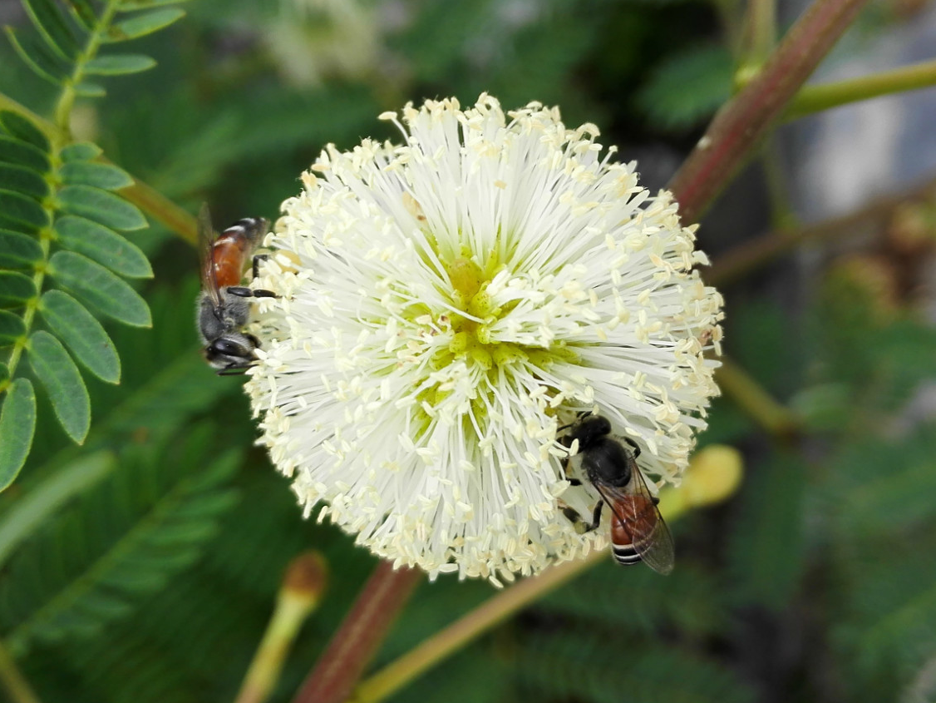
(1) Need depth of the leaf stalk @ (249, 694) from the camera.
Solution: 8.1 centimetres or so.
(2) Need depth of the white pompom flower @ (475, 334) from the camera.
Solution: 6.6 centimetres or so.
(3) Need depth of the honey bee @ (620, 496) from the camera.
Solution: 6.4 centimetres or so.
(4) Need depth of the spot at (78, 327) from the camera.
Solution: 6.4 centimetres or so.
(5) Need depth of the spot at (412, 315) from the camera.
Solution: 6.7 centimetres or so.
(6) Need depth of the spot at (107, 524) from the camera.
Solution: 8.7 centimetres or so.
